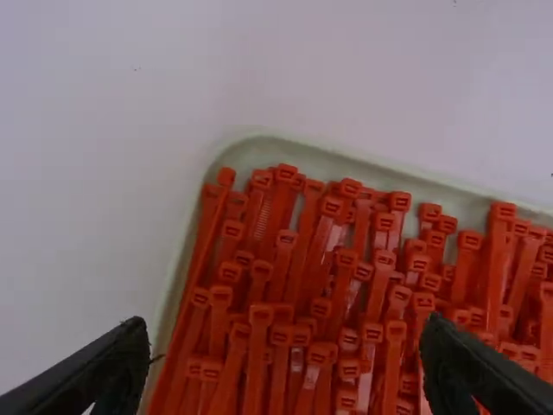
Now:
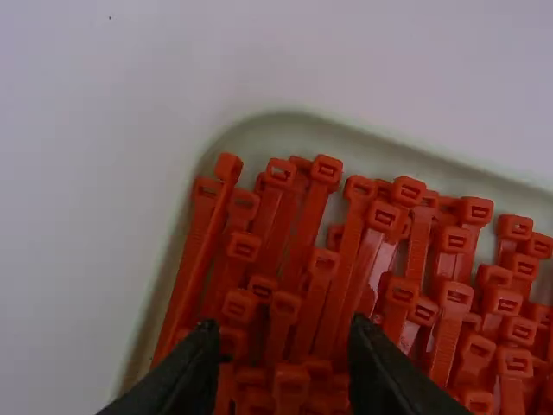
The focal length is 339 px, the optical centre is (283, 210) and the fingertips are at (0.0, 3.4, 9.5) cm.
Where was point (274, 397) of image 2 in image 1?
[250, 322]
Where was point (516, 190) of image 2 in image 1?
[431, 185]
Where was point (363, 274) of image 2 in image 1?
[320, 247]
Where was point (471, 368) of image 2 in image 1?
[397, 308]
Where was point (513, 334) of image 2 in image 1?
[425, 284]
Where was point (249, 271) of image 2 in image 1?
[238, 247]
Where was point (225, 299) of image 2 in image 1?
[221, 267]
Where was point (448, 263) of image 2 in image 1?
[382, 238]
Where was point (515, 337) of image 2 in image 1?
[426, 286]
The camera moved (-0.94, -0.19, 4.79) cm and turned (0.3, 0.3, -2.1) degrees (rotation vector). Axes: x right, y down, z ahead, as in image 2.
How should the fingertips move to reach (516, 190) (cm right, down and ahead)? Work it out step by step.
Match in image 1: (431, 185)
Lens distortion: small
Corrected for the turn = (431, 185) rotated by (-0.3, -0.3, 2.1) degrees = (430, 192)
Parallax in x = 430 - 516 = -86 px
Pixels from centre = 430 - 283 = 147 px
Depth = (focal length * move right - pixels from centre * move ahead) / parallax = (339 * (-0.94) - 147 * 4.79) / (-86) = (-318.66 - 704.13) / (-86) = -1022.79 / (-86) = 11.9 cm
Right of the camera = (x - centre x) * depth / focal length = (516 - 283) * 11.9 / 339 = 8.2 cm
Down from the camera = (y - centre y) * depth / focal length = (190 - 210) * 11.9 / 339 = -0.7 cm
Offset = (right, down, depth) - fingertips = (8.2, -0.7, 11.9) - (0.0, 3.4, 9.5) = (8.2, -4.1, 2.4) cm
Is that point where the fingertips would close? no
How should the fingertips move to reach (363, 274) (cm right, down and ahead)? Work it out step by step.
Match in image 1: (320, 247)
Lens distortion: small
Corrected for the turn = (320, 247) rotated by (-0.3, -0.3, 2.1) degrees = (317, 250)
Parallax in x = 317 - 363 = -46 px
Pixels from centre = 317 - 283 = 34 px
Depth = (focal length * move right - pixels from centre * move ahead) / parallax = (339 * (-0.94) - 34 * 4.79) / (-46) = (-318.66 - 162.86) / (-46) = -481.52 / (-46) = 10.5 cm
Right of the camera = (x - centre x) * depth / focal length = (363 - 283) * 10.5 / 339 = 2.5 cm
Down from the camera = (y - centre y) * depth / focal length = (274 - 210) * 10.5 / 339 = 2.0 cm
Offset = (right, down, depth) - fingertips = (2.5, 2.0, 10.5) - (0.0, 3.4, 9.5) = (2.5, -1.4, 1.0) cm
Is that point where the fingertips would close? no
